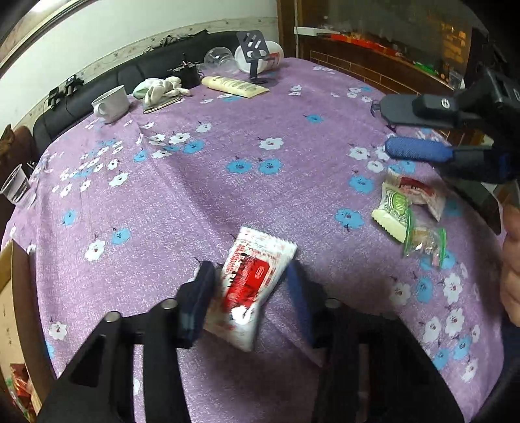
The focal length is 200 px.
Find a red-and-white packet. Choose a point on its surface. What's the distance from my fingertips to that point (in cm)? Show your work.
Where the fingertips would meet: at (249, 265), depth ≈ 13.1 cm
Red-and-white packet: at (259, 257), depth ≈ 12.0 cm
Forward = object depth − fingertip depth = 12.0 − 13.1 = -1.1 cm
Right of the fingertips ≈ 0.6 cm
Down from the fingertips ≈ -0.8 cm
Total distance = √(forward² + right² + down²) = √((-1.1)² + 0.6² + (-0.8)²) = 1.5 cm
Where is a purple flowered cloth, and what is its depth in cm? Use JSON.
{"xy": [139, 197], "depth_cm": 17.9}
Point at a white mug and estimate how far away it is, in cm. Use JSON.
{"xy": [112, 104], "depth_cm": 30.6}
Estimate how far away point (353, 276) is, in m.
0.120
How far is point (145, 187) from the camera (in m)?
0.187
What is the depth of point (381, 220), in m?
0.129
